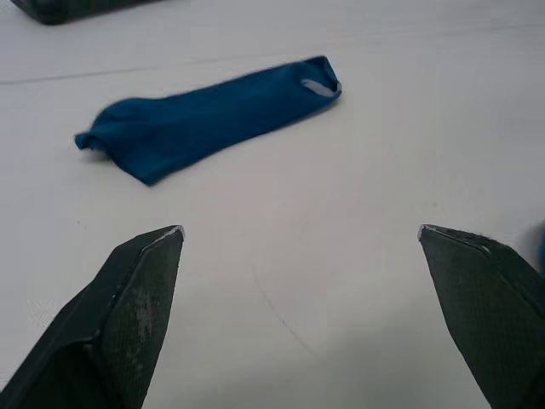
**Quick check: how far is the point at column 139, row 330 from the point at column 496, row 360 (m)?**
Approximately 0.073 m.

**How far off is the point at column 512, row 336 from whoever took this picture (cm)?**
Approximately 6.3 cm.

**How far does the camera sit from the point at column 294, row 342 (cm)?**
Approximately 12.9 cm.

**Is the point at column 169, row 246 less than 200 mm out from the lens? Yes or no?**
Yes.

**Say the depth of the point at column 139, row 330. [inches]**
Approximately 2.7 in.

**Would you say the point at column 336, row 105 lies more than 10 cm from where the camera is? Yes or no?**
Yes.

